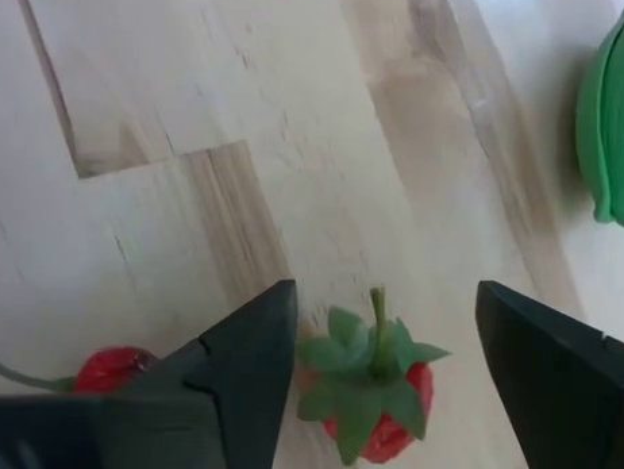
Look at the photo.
1. How far off are the gripper fingertips from the small strawberry at (x=369, y=395)?
[1] 2.5 cm
[2] 0.6 cm
[3] 1.2 cm
[4] 5.3 cm
1
2. Am I to the right of the thin stem at (x=27, y=380), meaning I should slide left?
[1] Yes
[2] No
1
3. Determine the vertical component, in the gripper camera image, of the thin stem at (x=27, y=380)'s offset from the gripper's pointing line.
1.5 cm down
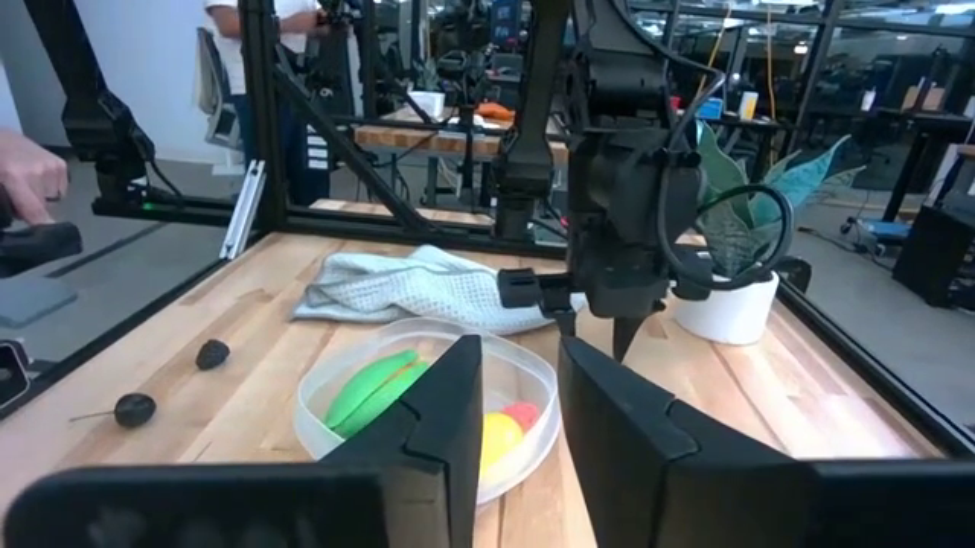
4. How far off are the gripper fingertips from the yellow toy lemon?
[1] 23.1 cm
[2] 34.1 cm
1
5. Determine the vertical component, in the gripper camera image, of the container at (x=520, y=373)'s offset from the gripper's pointing line.
[1] 16.9 cm up
[2] 16.9 cm down
2
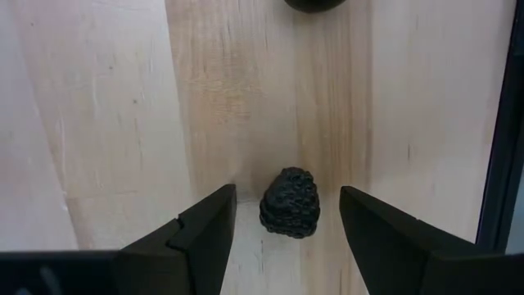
6. How far off are the gripper fingertips from the dark bumpy berry at (x=290, y=204)?
1.0 cm
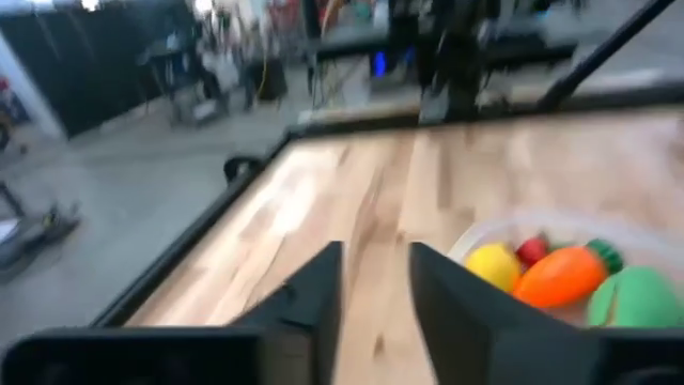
7. How far off are the gripper fingertips from the small strawberry at (x=532, y=250)?
[1] 13.1 cm
[2] 49.2 cm
[3] 25.4 cm
3
